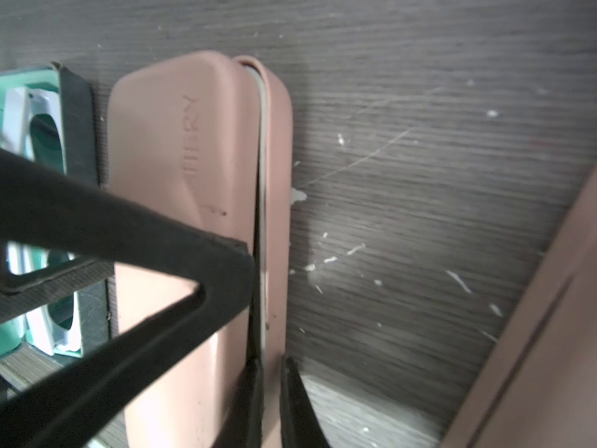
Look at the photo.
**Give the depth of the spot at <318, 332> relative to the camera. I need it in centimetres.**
10.7

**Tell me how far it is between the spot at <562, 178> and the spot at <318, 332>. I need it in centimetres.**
9.1

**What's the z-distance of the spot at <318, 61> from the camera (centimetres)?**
9.1

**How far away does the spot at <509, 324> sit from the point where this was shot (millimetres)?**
85

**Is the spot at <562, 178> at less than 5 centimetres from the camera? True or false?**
false

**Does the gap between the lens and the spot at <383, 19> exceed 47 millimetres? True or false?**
true

